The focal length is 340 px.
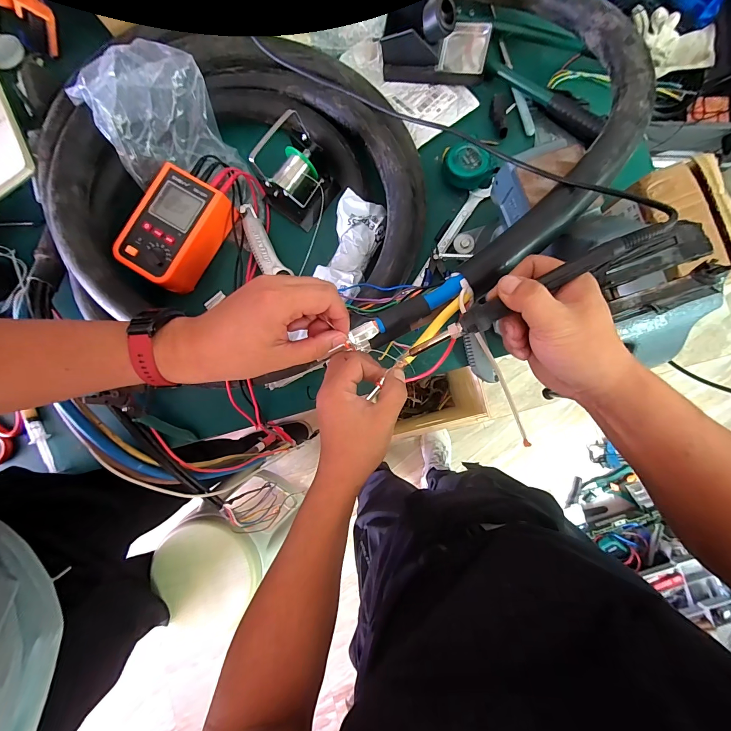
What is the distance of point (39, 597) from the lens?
389mm

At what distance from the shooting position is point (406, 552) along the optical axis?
40.0 centimetres

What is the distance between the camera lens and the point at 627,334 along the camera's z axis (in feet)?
0.968

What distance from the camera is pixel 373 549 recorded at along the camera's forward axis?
0.500 m

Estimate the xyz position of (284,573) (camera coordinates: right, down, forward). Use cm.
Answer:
(-6.6, 17.1, 27.5)

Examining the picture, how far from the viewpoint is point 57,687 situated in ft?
1.393

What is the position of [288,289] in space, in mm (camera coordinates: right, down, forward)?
(-61, -60, 265)

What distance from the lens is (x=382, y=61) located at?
0.508 meters

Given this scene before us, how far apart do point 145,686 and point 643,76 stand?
95.68 inches

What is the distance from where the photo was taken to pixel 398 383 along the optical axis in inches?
11.86

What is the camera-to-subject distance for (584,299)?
0.244 m

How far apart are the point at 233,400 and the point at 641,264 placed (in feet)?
1.502

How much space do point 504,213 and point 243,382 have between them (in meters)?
0.399

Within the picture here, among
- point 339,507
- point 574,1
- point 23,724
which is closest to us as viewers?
point 339,507

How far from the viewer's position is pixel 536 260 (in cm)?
26.6

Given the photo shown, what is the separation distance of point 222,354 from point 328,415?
10.2cm

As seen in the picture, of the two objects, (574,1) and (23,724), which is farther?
(574,1)

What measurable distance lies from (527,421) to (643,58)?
1.160m

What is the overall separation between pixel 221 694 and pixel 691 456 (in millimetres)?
388

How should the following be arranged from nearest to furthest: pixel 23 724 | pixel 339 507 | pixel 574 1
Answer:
pixel 339 507 < pixel 23 724 < pixel 574 1

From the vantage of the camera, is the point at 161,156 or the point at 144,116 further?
the point at 161,156

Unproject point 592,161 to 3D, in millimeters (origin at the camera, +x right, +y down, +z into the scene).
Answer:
(222, -199, 329)
